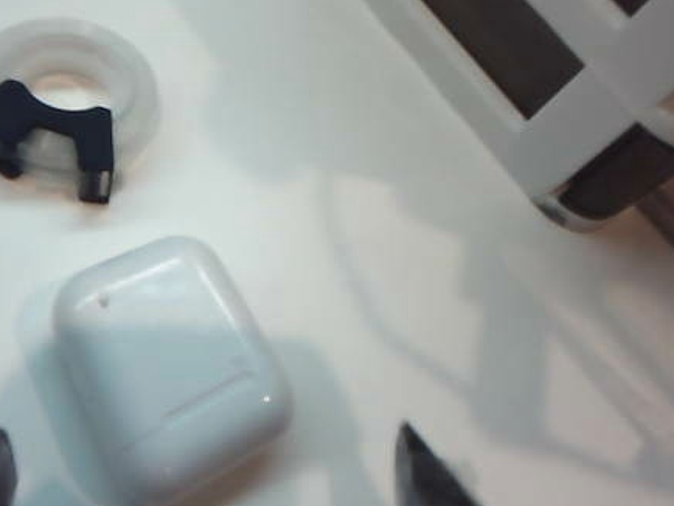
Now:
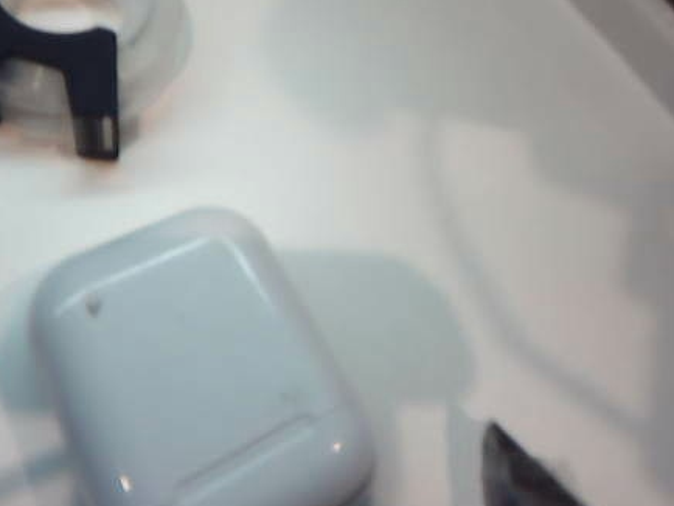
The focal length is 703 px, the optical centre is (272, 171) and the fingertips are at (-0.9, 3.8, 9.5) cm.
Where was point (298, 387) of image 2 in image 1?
[242, 356]
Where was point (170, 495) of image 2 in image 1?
[159, 423]
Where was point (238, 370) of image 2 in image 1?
[202, 344]
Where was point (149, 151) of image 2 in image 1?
[132, 197]
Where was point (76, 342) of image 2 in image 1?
[93, 325]
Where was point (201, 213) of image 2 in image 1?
[173, 240]
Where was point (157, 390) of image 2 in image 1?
[148, 356]
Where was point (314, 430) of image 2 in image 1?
[254, 382]
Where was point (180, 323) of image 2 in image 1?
[162, 314]
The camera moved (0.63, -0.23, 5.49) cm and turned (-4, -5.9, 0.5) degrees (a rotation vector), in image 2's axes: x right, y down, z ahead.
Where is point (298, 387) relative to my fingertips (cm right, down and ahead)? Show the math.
Same point in image 1: (242, 356)
Lens distortion: small
Without the rotation = (242, 356) rotated by (4, 5.9, -0.5) degrees = (316, 304)
Disparity in y = 304 - 387 = -83 px
Pixels from centre = 304 - 171 = 133 px
Depth = (focal length * move down - pixels from centre * move ahead) / disparity = (703 * (-0.23) - 133 * 5.49) / (-83) = (-161.69 - 730.17) / (-83) = -891.86 / (-83) = 10.7 cm
Right of the camera = (x - centre x) * depth / focal length = (298 - 272) * 10.7 / 703 = 0.4 cm
Down from the camera = (y - centre y) * depth / focal length = (387 - 171) * 10.7 / 703 = 3.3 cm
Offset = (right, down, depth) - fingertips = (0.4, 3.3, 10.7) - (-0.9, 3.8, 9.5) = (1.3, -0.5, 1.2) cm
Is that point where the fingertips would close? maybe
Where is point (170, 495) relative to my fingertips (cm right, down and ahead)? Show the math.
Same point in image 1: (159, 423)
Lens distortion: small
Without the rotation = (159, 423) rotated by (4, 5.9, -0.5) degrees = (236, 367)
Disparity in y = 367 - 495 = -128 px
Pixels from centre = 367 - 171 = 196 px
Depth = (focal length * move down - pixels from centre * move ahead) / disparity = (703 * (-0.23) - 196 * 5.49) / (-128) = (-161.69 - 1076.04) / (-128) = -1237.73 / (-128) = 9.7 cm
Right of the camera = (x - centre x) * depth / focal length = (170 - 272) * 9.7 / 703 = -1.4 cm
Down from the camera = (y - centre y) * depth / focal length = (495 - 171) * 9.7 / 703 = 4.5 cm
Offset = (right, down, depth) - fingertips = (-1.4, 4.5, 9.7) - (-0.9, 3.8, 9.5) = (-0.5, 0.7, 0.2) cm
Is that point where the fingertips would close? yes
